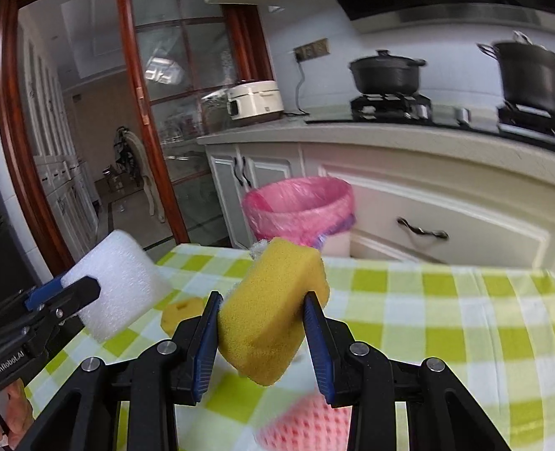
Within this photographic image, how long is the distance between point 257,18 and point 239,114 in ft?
2.519

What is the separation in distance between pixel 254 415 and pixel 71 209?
233.5cm

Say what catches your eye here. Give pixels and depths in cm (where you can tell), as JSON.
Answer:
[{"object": "pink liner", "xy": [298, 207]}, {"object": "yellow sponge", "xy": [269, 311], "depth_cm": 10.2}, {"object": "pink foam net", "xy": [302, 428]}]

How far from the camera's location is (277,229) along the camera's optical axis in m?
0.498

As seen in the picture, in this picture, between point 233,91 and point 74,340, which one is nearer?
point 74,340

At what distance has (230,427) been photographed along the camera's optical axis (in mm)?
202

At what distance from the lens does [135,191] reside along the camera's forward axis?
4.344 metres

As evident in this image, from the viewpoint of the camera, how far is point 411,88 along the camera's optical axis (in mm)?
612

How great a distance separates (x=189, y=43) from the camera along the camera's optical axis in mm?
1217

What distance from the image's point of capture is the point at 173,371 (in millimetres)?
67

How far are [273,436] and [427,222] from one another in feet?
1.599

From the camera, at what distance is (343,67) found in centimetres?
106.0

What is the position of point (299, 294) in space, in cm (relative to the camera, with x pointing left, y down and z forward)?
(-1.0, 3.0, 11.1)

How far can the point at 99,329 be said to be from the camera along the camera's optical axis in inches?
6.00

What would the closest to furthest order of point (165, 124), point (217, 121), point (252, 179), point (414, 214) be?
point (414, 214)
point (252, 179)
point (165, 124)
point (217, 121)

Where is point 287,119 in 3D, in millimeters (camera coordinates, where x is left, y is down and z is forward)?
(-50, -494, 1138)

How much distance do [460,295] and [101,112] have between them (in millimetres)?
5903

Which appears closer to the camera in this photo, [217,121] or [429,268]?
[429,268]
